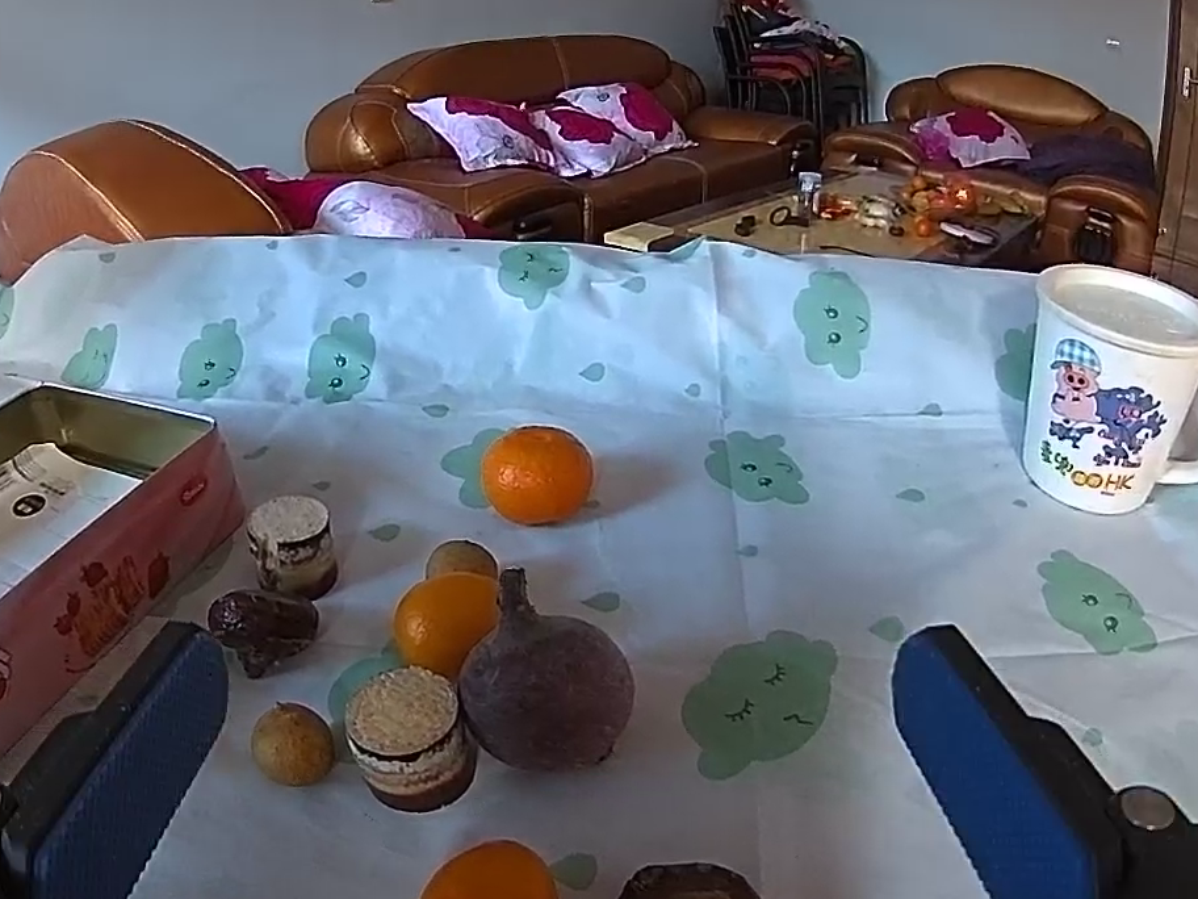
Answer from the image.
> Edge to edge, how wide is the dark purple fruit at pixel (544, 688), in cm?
4.7 cm
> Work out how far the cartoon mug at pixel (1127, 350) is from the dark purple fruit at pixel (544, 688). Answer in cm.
27.2 cm
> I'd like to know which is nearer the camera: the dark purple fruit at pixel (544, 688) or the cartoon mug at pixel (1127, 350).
the dark purple fruit
